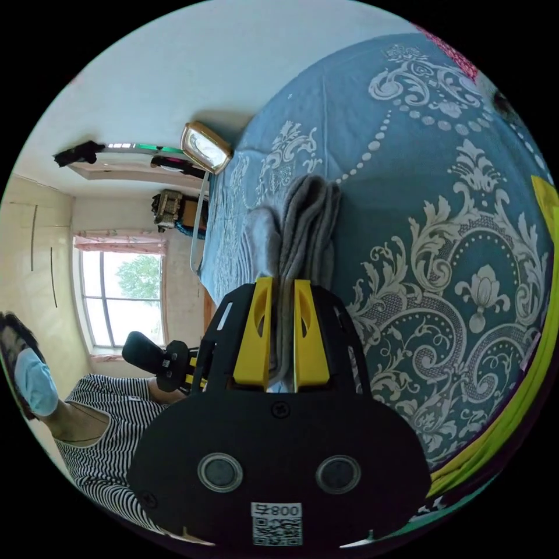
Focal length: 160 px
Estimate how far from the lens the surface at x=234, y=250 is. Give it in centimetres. 69.9 cm
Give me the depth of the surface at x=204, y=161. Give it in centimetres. 105.7 cm
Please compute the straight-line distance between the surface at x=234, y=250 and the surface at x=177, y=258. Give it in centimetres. 340.8 cm
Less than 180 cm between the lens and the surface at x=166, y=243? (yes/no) no
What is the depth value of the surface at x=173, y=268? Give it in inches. 129.4 in
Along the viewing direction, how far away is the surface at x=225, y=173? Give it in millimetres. 968 mm
